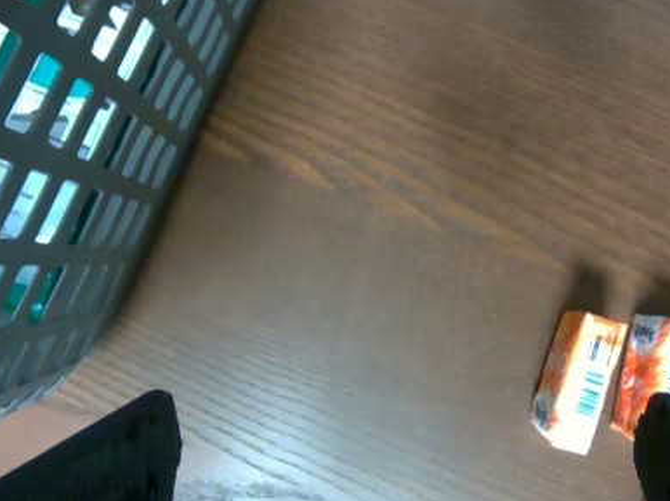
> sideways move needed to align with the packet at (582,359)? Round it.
10 centimeters right
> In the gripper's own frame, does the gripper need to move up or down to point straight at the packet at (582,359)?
down
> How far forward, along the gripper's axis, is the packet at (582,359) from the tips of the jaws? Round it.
17 centimeters
